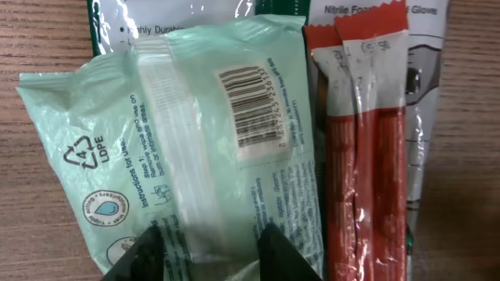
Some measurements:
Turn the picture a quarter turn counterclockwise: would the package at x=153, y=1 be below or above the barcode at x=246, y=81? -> below
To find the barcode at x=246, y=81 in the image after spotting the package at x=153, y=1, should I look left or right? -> right
